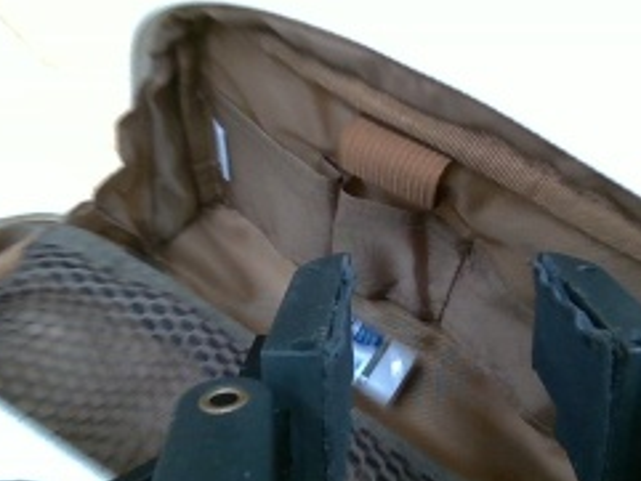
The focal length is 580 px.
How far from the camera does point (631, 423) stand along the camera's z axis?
68mm

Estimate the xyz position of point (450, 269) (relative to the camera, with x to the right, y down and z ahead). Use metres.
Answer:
(0.036, 0.008, 0.157)

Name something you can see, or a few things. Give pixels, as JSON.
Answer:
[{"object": "mesh pocket", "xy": [99, 338]}]

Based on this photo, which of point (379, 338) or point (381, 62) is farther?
point (379, 338)

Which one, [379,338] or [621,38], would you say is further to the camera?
[621,38]

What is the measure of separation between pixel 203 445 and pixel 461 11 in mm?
253

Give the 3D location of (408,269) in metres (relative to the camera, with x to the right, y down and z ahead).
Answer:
(0.026, 0.009, 0.168)

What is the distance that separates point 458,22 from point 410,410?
18.0cm

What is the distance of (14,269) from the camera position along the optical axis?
14.8 centimetres

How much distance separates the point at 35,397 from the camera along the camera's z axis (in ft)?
0.44

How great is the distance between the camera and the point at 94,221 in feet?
0.56

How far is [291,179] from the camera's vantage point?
0.16 meters

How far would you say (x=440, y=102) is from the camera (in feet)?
0.37

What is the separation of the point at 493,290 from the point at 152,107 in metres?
0.10

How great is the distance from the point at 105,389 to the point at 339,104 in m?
0.08

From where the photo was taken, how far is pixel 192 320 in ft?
0.46

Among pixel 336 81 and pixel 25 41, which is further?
pixel 25 41

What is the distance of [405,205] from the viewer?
0.14 m
